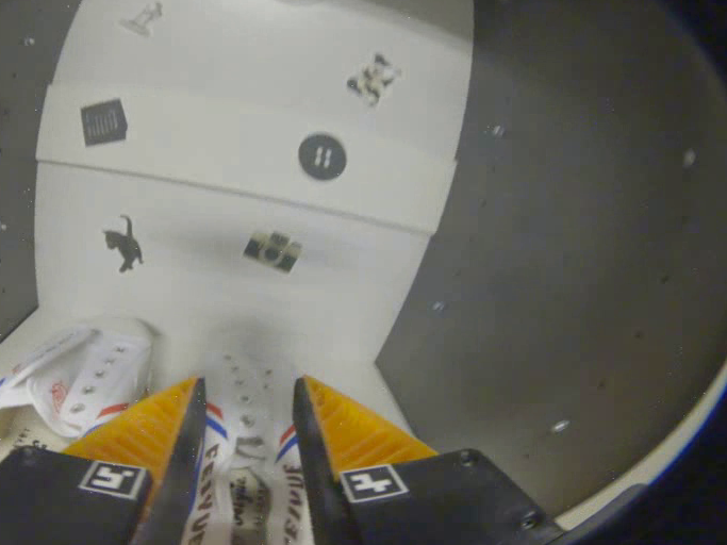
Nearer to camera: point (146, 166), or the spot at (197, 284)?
point (146, 166)
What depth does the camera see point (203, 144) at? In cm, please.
19.8
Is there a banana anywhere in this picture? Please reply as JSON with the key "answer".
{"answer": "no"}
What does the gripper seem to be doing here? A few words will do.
grasping a white shoe
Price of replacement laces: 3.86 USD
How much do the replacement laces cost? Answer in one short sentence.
The replacement laces cost 3.86 USD.
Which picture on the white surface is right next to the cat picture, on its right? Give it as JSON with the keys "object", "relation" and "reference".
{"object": "camera picture", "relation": "next to", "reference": "cat picture"}
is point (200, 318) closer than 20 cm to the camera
no
